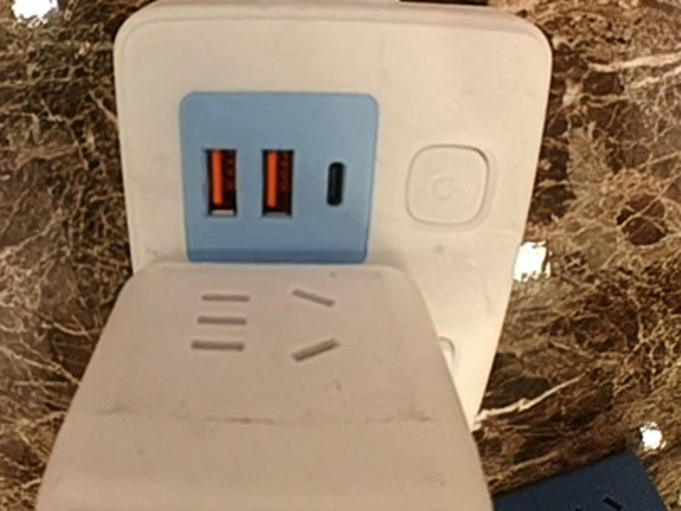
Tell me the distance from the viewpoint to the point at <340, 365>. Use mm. 80
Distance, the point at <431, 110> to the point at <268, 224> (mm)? 35
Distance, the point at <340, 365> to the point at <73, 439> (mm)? 37
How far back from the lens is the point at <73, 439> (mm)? 64
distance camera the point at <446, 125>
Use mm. 98
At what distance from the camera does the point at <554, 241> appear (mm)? 148
